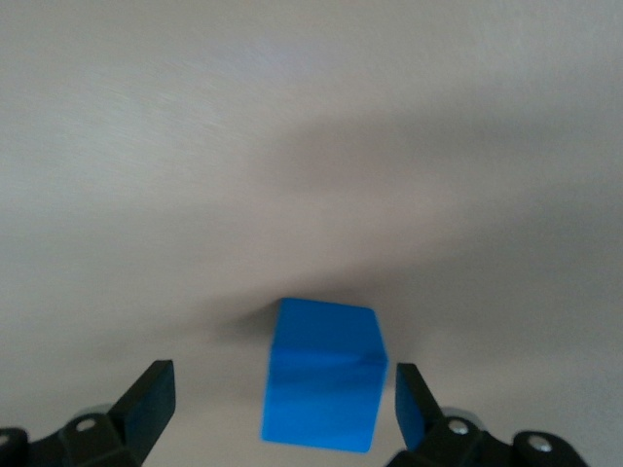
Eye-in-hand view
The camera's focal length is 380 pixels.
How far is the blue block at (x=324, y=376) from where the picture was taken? 15.7 centimeters
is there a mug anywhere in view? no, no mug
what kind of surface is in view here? plain, smooth greyish-beige surface
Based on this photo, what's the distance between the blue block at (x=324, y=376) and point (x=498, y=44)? 16.3 centimeters
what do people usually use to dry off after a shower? a towel
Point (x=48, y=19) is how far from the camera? 16.2 centimeters
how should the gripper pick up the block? Center the fingers on two opposite side faces and close gently until it's held firmly.
